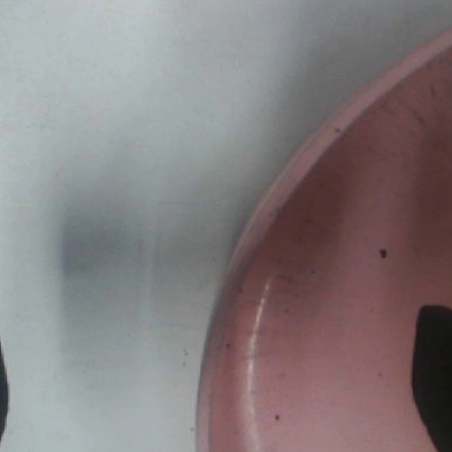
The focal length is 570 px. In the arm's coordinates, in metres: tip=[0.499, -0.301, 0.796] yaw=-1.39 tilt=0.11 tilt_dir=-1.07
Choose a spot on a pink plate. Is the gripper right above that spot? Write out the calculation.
Pink plate: at (406, 207)
Spot straight below the gripper: (180, 273)
Offset right in the picture ≈ 0.060 m
Offset up in the picture ≈ 0.019 m
Picture right, in the arm's axes = (cos(yaw), sin(yaw)) = (cos(-1.39), sin(-1.39)) = (0.180, -0.984)
Picture up, in the arm's axes = (-sin(yaw), cos(yaw)) = (0.984, 0.180)
Move = offset right × picture right + offset up × picture up = 0.060 × (0.180, -0.984) + 0.019 × (0.984, 0.180) = (0.029, -0.056) m
New position = tip + move = (0.499, -0.301) + (0.029, -0.056) = (0.528, -0.357) m
Distance to move = √(0.029² + (-0.056)²) = 0.063 m
Lined up (within 0.02 m)? 0.063 ≥ 0.02, so no
